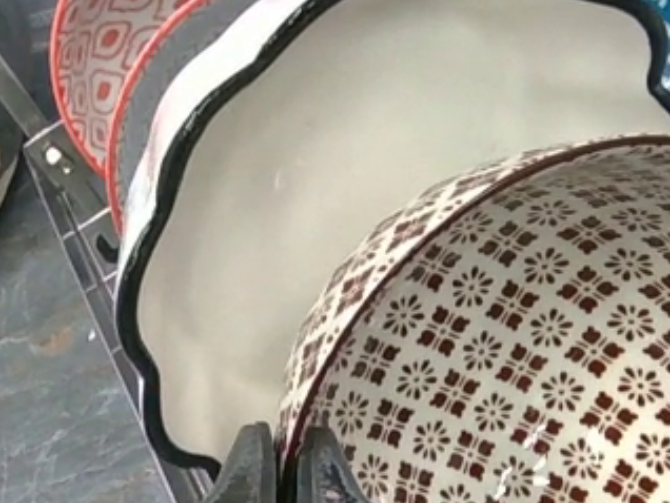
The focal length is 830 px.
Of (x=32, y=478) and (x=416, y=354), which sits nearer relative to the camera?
(x=416, y=354)

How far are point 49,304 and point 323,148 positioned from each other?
0.27 m

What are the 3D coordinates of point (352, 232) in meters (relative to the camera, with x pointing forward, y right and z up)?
(0.163, 0.003, 0.003)

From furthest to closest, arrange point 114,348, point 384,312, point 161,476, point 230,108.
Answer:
point 114,348 > point 161,476 > point 384,312 > point 230,108

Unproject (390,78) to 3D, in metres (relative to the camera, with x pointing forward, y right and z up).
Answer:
(0.154, 0.010, 0.031)

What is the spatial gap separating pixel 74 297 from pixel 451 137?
0.27 metres

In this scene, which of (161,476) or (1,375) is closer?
(161,476)

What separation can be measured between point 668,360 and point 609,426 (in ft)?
0.06

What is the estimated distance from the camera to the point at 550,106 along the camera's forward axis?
6.49 inches

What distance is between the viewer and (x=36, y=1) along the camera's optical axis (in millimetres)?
566

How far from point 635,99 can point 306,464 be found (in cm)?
9.9

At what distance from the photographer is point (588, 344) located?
0.582ft

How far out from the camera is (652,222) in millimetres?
164

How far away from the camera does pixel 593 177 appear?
161 millimetres

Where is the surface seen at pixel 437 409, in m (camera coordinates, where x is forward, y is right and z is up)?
(0.175, 0.022, -0.034)

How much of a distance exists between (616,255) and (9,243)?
34.9cm

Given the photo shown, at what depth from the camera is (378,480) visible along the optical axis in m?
0.17

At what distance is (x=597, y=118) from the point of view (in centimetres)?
16.7

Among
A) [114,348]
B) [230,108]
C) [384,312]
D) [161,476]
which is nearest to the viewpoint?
[230,108]

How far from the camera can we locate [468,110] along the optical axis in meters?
0.16

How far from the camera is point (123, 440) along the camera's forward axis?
318 mm

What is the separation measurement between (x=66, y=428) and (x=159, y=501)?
0.210ft

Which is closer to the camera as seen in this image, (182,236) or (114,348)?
(182,236)
